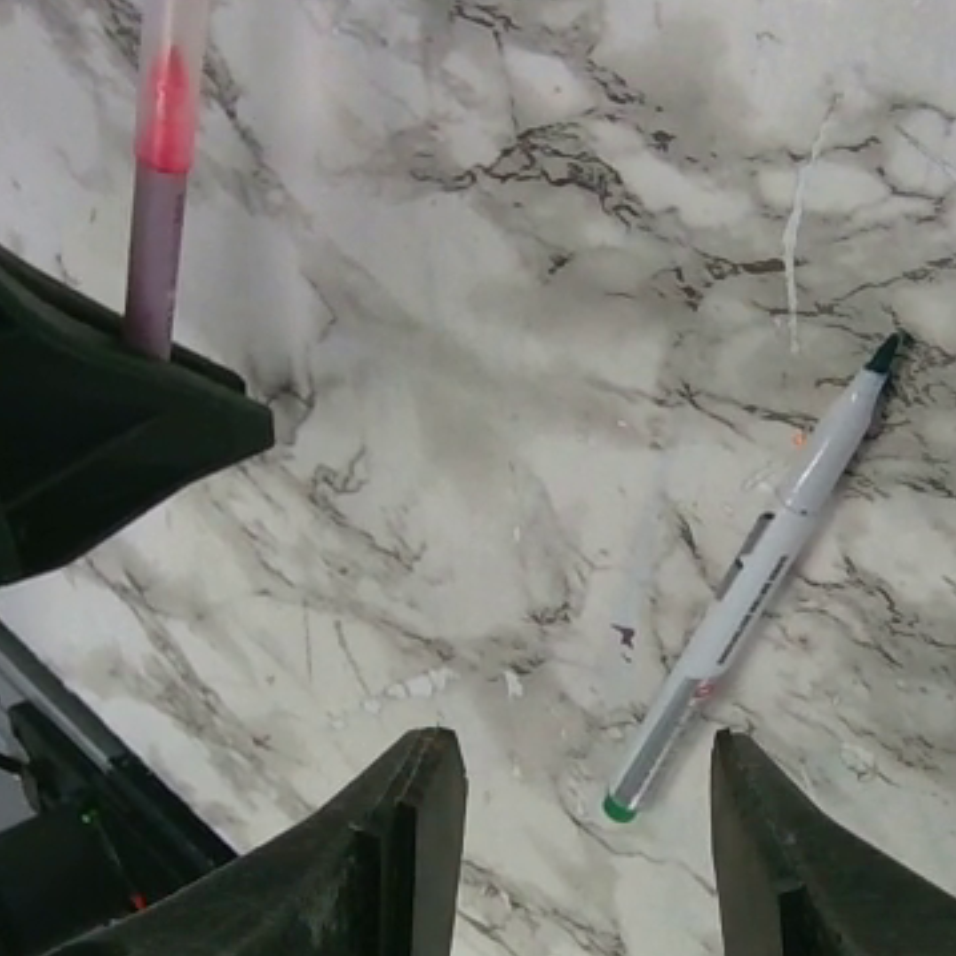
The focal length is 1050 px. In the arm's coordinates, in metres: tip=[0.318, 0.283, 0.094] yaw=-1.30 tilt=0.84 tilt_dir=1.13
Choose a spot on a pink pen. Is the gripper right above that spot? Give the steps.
Pink pen: pixel (174, 11)
Going straight down, the gripper lands at: (848, 605)
Gap right in the picture: about -0.141 m
Gap up in the picture: about 0.115 m
Picture right, in the arm's axes = (cos(yaw), sin(yaw)) = (cos(-1.30), sin(-1.30)) = (0.267, -0.964)
Picture up, in the arm's axes = (-sin(yaw), cos(yaw)) = (0.964, 0.267)
Move = gap right * picture right + gap up * picture up = -0.141 * (0.267, -0.964) + 0.115 * (0.964, 0.267) = (0.073, 0.167) m
Goal = tip + move = (0.318, 0.283) + (0.073, 0.167) = (0.391, 0.450) m
Length of the move = sqrt(0.073^2 + 0.167^2) = 0.182 m
Lined up (within 0.02 m)? 0.182 >= 0.02, so no
